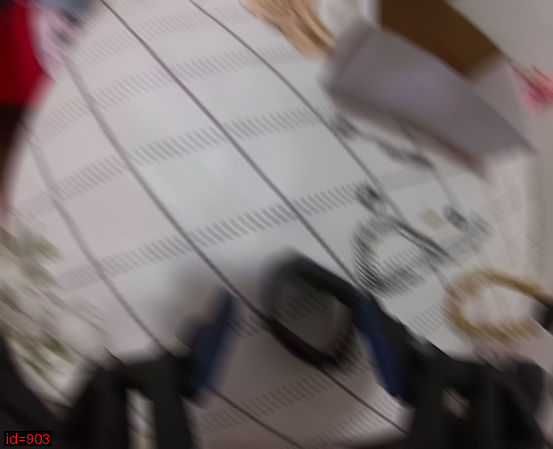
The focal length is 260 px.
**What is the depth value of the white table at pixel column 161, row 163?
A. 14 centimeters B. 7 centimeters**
A.

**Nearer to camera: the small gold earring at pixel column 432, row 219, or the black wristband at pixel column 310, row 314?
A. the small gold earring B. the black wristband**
B.

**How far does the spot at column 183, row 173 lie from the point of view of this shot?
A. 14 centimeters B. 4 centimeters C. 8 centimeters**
A.

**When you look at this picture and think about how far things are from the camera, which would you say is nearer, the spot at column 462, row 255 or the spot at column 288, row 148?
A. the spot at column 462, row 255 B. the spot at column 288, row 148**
B.

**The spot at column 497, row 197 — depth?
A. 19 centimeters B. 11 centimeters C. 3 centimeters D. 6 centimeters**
A.

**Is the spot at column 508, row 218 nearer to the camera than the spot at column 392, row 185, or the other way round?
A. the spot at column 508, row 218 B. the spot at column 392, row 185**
B.

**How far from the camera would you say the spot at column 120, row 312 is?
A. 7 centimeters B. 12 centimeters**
B.

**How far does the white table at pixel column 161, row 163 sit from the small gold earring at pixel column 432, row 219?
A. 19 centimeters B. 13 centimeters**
A.

